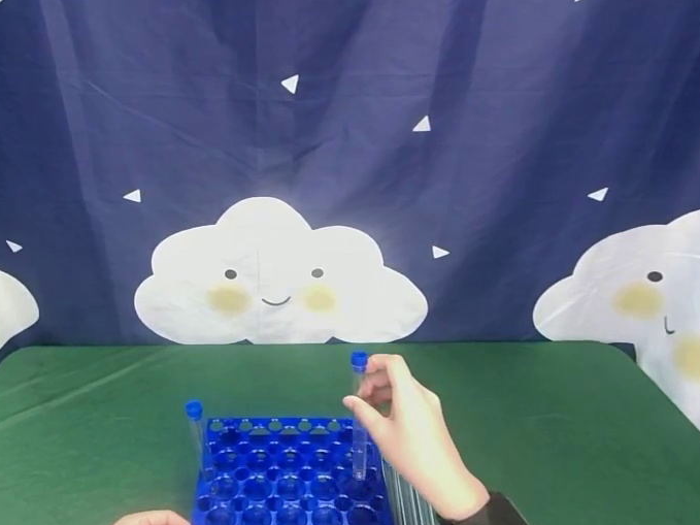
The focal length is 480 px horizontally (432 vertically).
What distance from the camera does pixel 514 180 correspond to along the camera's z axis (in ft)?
2.262

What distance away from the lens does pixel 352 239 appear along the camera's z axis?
71.4 cm

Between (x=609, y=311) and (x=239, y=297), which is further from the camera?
(x=609, y=311)

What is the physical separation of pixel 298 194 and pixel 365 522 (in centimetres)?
44.3

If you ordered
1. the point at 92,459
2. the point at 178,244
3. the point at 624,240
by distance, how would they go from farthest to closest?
1. the point at 624,240
2. the point at 178,244
3. the point at 92,459

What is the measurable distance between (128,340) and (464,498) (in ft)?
1.986

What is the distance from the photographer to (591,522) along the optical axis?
1.823 feet

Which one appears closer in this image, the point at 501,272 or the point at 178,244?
the point at 178,244

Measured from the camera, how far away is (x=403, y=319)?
78.5 cm

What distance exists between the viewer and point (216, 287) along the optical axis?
0.727 m

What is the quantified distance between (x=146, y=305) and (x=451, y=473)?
53.2cm

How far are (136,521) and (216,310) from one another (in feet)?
1.202

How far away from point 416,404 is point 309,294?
365mm

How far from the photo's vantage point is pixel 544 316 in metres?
0.821

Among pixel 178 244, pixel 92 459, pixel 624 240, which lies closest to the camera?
pixel 92 459

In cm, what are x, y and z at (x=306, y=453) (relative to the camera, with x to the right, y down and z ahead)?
(-5.0, 24.7, 55.1)

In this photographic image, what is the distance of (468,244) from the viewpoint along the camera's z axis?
0.732 meters

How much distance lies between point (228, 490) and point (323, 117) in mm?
502

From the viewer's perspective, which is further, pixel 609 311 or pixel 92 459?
pixel 609 311

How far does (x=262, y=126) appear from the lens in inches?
24.22

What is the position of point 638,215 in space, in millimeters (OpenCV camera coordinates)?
(386, -69, 735)

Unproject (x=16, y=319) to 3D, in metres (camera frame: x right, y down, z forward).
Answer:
(-0.554, 0.104, 0.729)

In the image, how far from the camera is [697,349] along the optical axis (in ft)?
2.317
